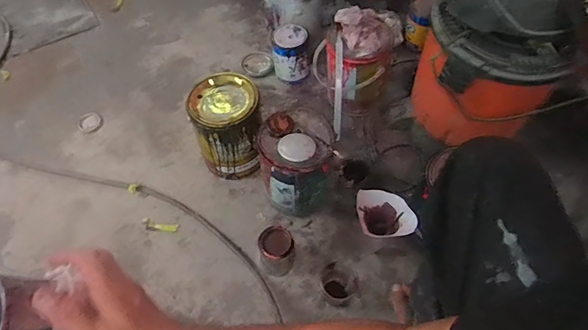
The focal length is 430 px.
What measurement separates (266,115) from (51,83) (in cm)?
65.1

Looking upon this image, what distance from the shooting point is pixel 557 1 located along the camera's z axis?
750 millimetres

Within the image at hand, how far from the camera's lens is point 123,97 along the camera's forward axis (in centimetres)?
122.9

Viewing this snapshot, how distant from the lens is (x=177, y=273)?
3.031 ft

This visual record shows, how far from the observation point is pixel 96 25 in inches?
56.42

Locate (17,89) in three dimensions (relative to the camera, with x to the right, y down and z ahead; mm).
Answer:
(-807, -221, 1260)

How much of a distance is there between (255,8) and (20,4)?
0.815 m

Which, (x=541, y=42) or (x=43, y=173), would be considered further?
(x=43, y=173)

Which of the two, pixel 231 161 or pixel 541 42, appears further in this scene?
pixel 231 161

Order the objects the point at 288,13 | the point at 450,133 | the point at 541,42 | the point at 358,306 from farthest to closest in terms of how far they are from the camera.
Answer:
the point at 288,13, the point at 450,133, the point at 358,306, the point at 541,42

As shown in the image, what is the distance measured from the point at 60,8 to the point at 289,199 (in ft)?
3.715

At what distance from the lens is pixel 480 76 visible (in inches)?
33.06

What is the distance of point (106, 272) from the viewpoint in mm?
433

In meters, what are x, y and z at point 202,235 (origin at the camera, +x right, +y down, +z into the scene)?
(-0.214, 0.165, 1.016)

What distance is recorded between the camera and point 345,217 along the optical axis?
1.052 m

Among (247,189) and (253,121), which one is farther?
(247,189)

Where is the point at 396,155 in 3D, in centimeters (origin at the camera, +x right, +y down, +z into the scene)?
(26.5, -2.5, 112.1)

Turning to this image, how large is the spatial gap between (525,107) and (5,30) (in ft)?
5.101

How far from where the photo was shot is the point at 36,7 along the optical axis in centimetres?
148.6

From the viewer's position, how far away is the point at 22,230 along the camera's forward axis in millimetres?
1005

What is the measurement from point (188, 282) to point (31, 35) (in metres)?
1.039

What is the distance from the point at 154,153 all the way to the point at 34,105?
38.4 cm

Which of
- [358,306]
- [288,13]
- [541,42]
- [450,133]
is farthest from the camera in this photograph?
[288,13]
